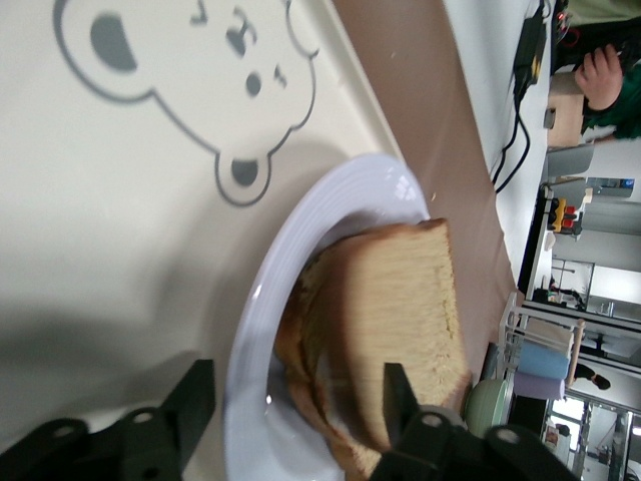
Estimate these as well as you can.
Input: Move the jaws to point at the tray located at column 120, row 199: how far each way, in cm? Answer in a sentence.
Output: The offset is 6.0 centimeters left and 8.0 centimeters up.
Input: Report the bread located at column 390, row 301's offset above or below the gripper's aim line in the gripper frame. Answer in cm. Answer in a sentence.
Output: The up/down offset of the bread located at column 390, row 301 from the tool axis, in the gripper's own frame, is 2.8 centimeters up.
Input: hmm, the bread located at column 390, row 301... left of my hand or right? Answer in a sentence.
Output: It's right for the bread located at column 390, row 301.
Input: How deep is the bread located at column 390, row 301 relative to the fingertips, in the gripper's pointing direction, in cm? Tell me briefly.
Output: Still 4.6 centimeters.
